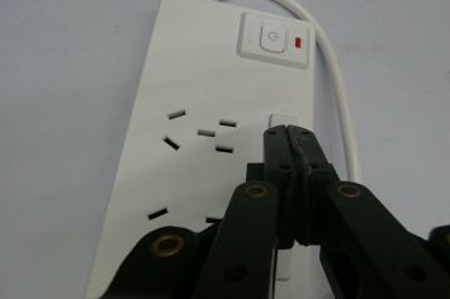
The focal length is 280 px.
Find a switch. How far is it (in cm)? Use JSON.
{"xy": [274, 29], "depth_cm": 14.6}
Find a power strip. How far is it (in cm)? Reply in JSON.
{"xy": [225, 86], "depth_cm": 13.4}
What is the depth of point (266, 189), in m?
0.075
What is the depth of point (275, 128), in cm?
10.5
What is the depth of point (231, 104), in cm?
13.2
